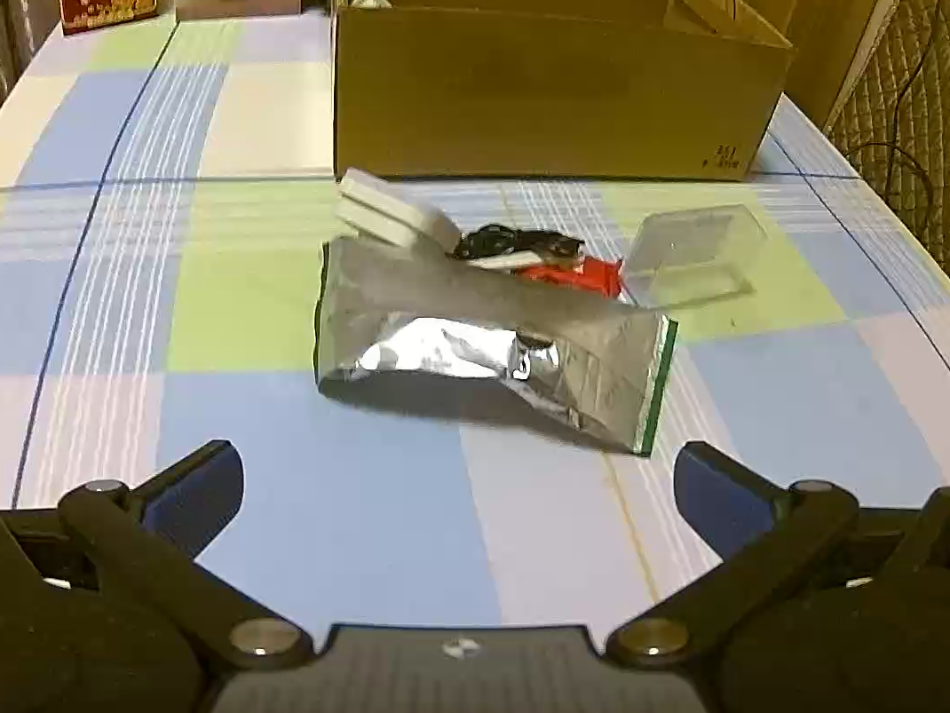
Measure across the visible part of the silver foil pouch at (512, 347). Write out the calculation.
True size ≈ 18.5 cm
Endpoints: (318, 307), (665, 380)
Size in the image = √((665 - 318)² + (380 - 307)²) = 355 px
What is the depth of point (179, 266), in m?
0.376
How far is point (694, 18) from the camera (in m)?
0.557
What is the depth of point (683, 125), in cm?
46.6
